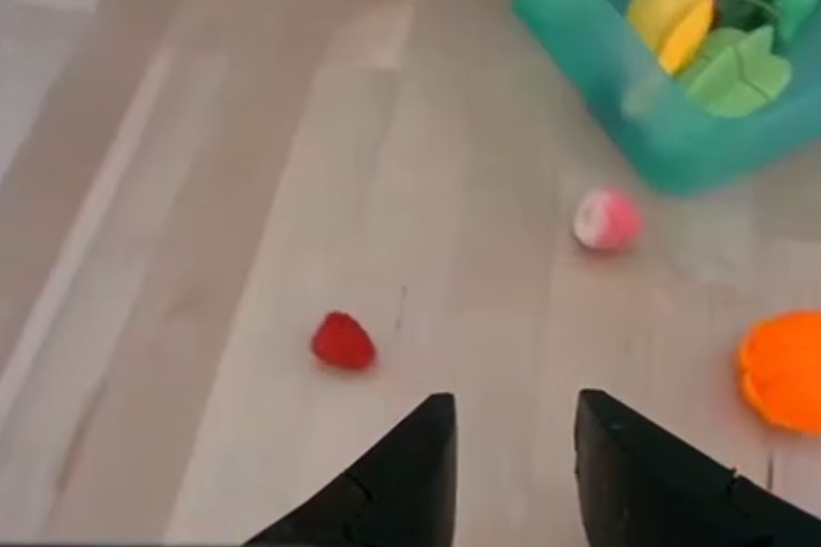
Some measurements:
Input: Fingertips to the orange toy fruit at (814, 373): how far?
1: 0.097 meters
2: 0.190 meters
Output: 2
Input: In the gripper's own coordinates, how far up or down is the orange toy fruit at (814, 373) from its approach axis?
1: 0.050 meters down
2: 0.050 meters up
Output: 1
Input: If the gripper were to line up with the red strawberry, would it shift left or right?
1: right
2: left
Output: 2
